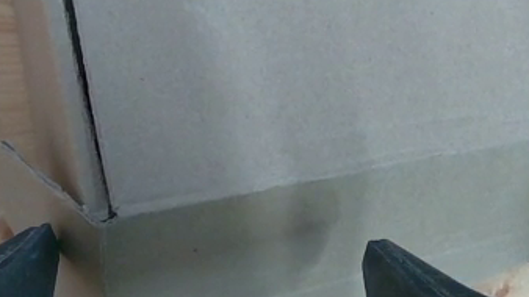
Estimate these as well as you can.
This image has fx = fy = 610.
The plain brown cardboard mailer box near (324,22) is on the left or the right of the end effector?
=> Right
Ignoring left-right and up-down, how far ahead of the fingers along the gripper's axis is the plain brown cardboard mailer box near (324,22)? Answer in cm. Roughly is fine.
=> 4 centimetres
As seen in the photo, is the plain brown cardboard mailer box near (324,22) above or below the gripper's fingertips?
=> Above
